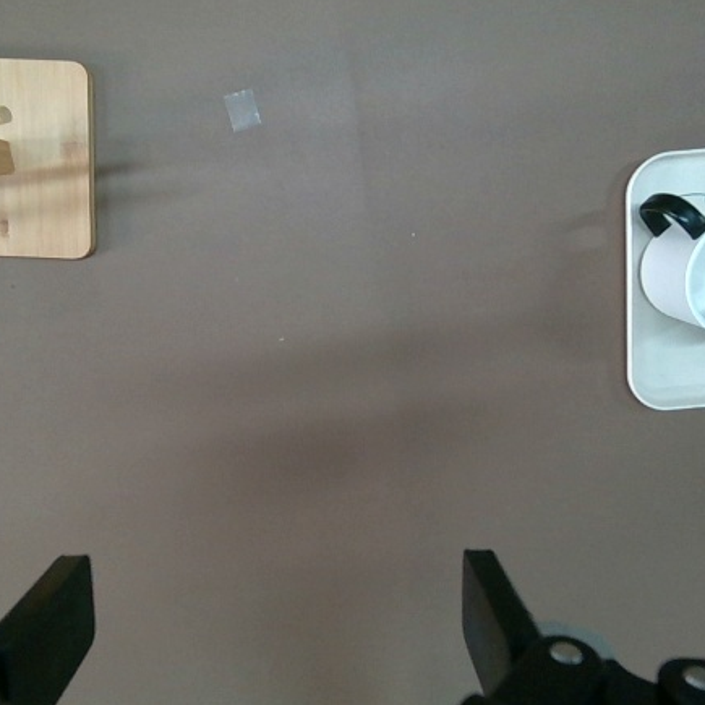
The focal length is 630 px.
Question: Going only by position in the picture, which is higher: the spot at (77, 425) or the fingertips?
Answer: The spot at (77, 425).

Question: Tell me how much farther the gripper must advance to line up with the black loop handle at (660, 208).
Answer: 31.8 centimetres.

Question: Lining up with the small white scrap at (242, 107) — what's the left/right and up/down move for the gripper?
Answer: 5.5 centimetres left, 21.3 centimetres up.

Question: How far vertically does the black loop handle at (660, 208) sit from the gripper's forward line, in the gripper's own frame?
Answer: 12.6 centimetres up.

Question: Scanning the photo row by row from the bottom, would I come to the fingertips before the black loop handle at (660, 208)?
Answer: Yes.

